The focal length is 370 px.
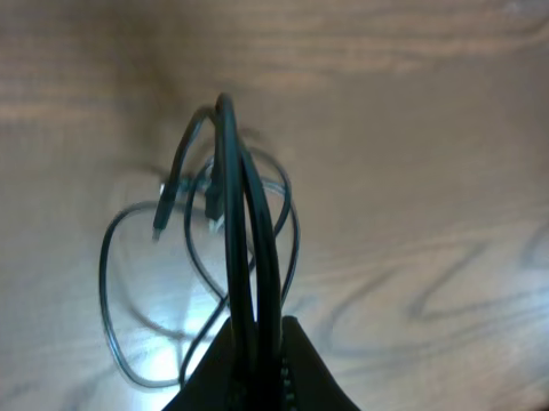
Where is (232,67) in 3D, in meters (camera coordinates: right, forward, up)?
(-0.034, 0.301, 0.112)

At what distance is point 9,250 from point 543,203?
0.49 m

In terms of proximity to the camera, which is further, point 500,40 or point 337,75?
point 500,40

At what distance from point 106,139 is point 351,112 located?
20.5 cm

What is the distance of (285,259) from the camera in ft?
1.03

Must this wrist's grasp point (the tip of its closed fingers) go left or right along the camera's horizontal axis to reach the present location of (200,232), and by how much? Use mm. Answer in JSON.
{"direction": "left", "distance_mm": 55}

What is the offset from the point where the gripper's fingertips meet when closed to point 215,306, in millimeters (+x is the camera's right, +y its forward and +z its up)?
(-44, 204, -48)

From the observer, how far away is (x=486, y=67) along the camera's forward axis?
1.222 ft

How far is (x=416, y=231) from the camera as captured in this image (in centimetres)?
35.2

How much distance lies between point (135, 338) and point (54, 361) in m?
0.06

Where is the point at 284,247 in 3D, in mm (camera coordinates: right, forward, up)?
(8, 315, -35)

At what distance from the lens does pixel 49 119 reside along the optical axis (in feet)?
0.86

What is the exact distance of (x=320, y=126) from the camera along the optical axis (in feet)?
1.06

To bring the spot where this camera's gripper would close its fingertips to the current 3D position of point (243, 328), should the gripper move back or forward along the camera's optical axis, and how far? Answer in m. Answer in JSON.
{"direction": "back", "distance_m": 0.017}

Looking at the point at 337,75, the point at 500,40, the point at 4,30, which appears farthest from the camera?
the point at 500,40

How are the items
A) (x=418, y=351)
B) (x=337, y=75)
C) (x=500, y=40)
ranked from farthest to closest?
(x=500, y=40) → (x=418, y=351) → (x=337, y=75)

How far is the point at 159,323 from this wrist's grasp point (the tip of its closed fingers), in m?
0.22

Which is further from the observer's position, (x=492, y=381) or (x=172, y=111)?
(x=492, y=381)

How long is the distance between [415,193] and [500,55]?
171mm

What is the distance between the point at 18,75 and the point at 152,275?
0.570ft

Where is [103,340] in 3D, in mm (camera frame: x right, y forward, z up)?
(-129, 275, -102)

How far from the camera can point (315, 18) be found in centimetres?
32.1

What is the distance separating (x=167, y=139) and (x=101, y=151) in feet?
0.16

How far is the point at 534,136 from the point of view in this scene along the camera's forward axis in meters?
0.39

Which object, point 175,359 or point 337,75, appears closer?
point 175,359

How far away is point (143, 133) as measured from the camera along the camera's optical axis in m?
0.28

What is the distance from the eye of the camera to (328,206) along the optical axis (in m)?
0.33
